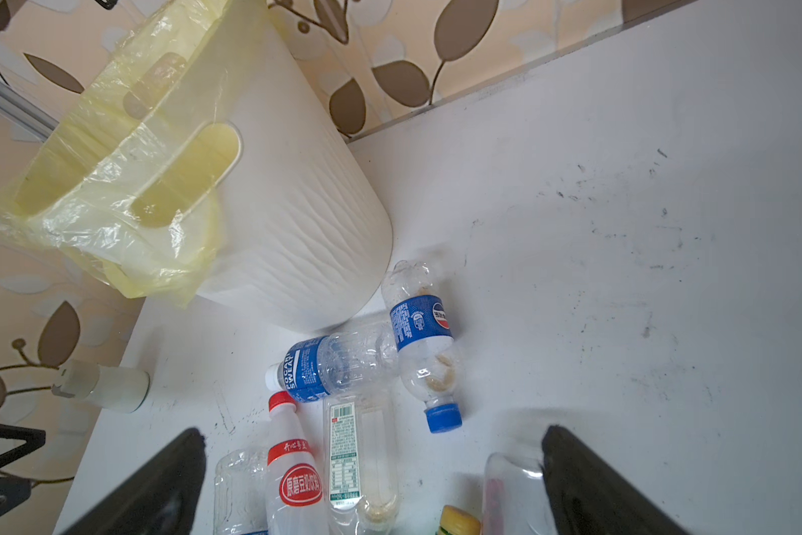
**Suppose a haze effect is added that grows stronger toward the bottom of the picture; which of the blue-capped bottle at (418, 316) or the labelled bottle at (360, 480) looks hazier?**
the labelled bottle

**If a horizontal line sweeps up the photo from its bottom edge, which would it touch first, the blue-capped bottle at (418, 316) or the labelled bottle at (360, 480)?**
the labelled bottle

